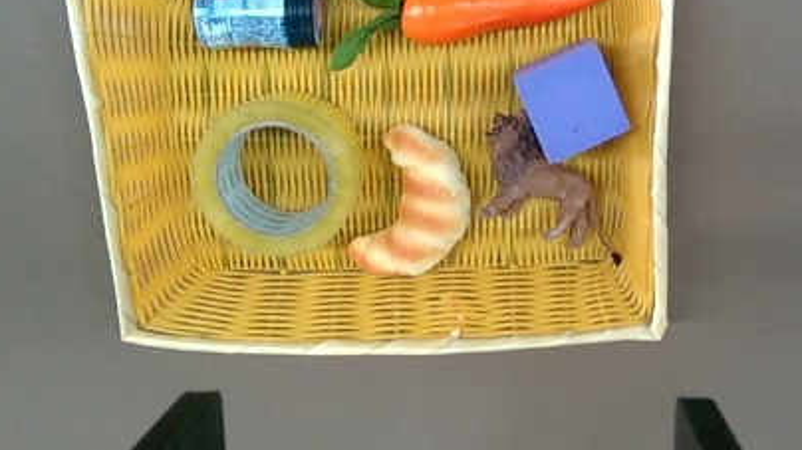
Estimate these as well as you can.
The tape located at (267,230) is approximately 11 cm in width.
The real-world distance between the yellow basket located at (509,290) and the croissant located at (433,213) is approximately 8 cm.
